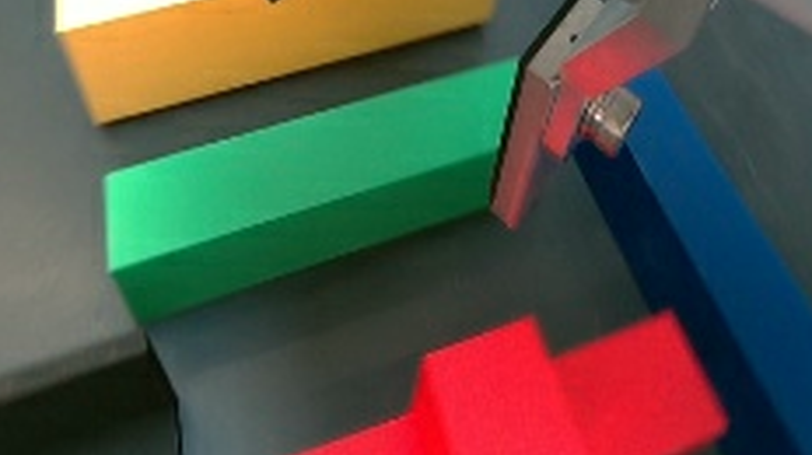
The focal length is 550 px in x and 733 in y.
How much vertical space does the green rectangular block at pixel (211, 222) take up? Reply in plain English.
In this pose, the height of the green rectangular block at pixel (211, 222) is 3.7 centimetres.
